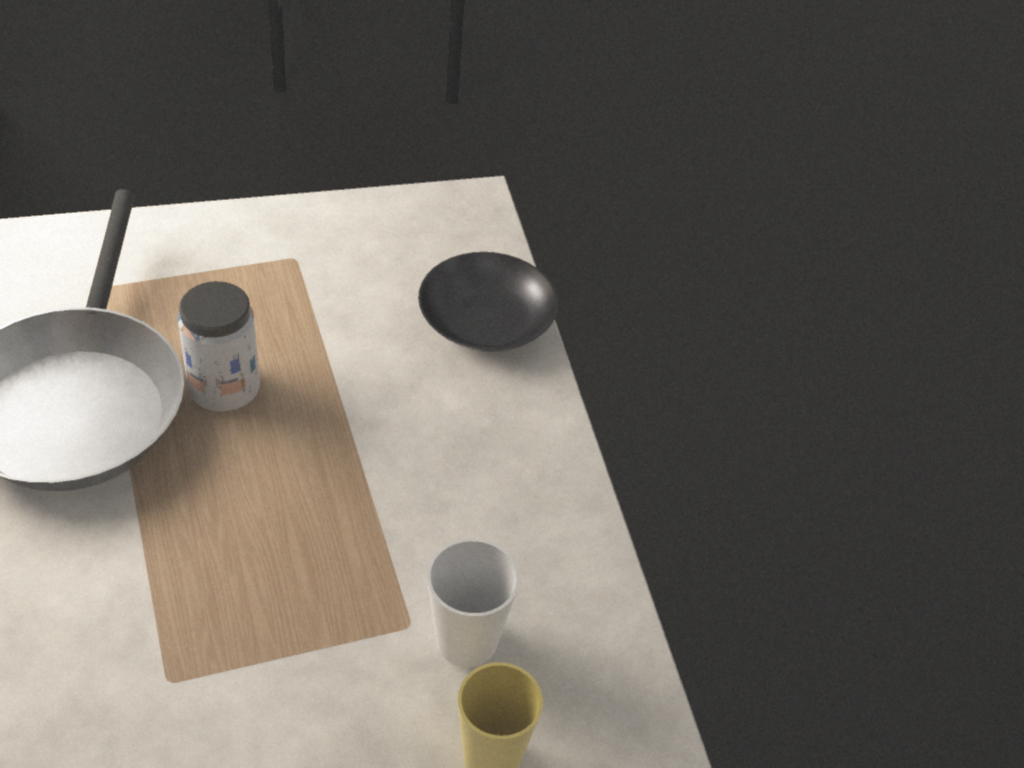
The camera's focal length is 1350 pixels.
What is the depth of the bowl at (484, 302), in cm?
154.6
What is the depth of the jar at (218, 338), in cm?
145.5
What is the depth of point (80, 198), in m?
2.69
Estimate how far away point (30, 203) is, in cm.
266.6
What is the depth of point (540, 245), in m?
2.70
